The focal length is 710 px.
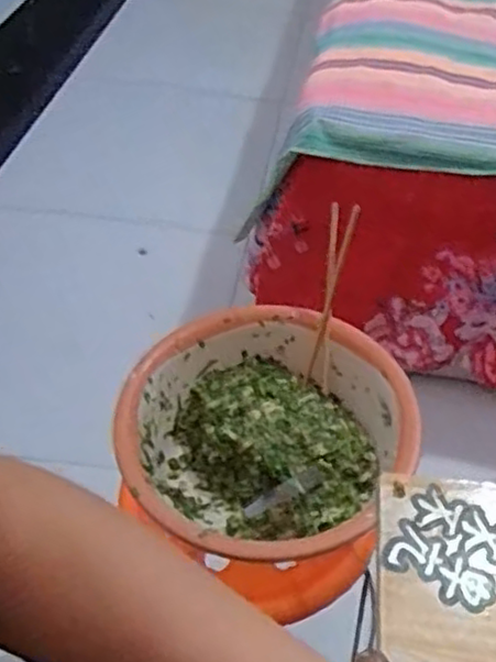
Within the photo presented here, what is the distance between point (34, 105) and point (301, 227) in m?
1.216

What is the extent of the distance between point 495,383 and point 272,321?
0.548 metres

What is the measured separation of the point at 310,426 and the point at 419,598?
0.303 m

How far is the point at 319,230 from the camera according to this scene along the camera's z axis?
102.7cm

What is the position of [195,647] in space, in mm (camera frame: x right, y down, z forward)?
(-23, 142, 334)

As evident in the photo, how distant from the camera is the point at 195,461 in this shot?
30.73 inches

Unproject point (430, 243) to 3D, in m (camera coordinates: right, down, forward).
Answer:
(0.269, -0.129, 1.019)

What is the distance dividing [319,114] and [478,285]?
352mm

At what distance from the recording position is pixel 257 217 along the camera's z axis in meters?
1.084

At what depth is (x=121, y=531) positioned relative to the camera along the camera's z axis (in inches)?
14.20

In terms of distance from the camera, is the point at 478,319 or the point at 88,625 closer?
the point at 88,625

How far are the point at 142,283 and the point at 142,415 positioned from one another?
0.826 meters

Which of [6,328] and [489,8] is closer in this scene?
[489,8]

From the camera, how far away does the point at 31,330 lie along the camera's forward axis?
151.9cm

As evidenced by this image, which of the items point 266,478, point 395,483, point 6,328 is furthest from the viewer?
point 6,328

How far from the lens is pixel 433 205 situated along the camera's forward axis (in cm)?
97.2

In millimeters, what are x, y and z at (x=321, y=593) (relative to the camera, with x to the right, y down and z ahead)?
(74, 256, 709)

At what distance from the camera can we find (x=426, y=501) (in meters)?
0.509

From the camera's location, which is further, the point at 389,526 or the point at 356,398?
the point at 356,398

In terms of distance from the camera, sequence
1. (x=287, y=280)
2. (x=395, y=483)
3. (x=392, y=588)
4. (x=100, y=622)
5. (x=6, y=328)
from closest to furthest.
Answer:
(x=100, y=622) < (x=392, y=588) < (x=395, y=483) < (x=287, y=280) < (x=6, y=328)

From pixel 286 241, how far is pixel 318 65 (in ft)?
0.894

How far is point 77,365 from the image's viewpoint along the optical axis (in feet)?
5.128

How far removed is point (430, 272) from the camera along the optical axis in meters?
1.052
